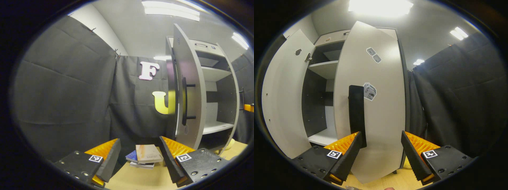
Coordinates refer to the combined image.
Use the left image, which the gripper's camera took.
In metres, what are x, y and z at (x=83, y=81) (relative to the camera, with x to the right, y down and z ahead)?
(-0.377, -0.135, 0.651)

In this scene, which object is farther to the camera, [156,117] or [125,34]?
[125,34]

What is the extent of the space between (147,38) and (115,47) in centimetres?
94.5

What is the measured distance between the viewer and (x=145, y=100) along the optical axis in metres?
0.953

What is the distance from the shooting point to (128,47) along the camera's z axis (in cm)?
239.2

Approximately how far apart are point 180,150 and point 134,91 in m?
0.928

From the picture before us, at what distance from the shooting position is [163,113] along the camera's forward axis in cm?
83.5

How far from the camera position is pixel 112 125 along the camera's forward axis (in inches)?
34.76

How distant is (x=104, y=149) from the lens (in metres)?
0.096

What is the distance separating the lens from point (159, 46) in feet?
6.721

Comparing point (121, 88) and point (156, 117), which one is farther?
point (121, 88)

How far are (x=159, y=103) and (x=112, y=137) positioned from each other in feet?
2.346

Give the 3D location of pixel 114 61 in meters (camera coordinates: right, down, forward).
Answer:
(-0.199, -0.546, 1.118)

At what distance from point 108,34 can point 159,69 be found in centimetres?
149.0

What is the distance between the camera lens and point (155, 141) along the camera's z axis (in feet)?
2.546

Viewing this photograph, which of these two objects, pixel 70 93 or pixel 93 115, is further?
pixel 93 115

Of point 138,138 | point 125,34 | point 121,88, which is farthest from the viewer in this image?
point 125,34

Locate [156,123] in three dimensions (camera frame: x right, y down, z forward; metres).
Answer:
(0.317, 0.360, 0.838)

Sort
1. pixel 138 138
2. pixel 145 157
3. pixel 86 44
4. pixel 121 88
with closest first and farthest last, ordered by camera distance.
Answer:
1. pixel 145 157
2. pixel 86 44
3. pixel 138 138
4. pixel 121 88

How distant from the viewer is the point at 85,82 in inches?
26.35

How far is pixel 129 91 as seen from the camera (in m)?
0.993

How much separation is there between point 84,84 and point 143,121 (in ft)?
2.359

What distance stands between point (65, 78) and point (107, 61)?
25.29 inches
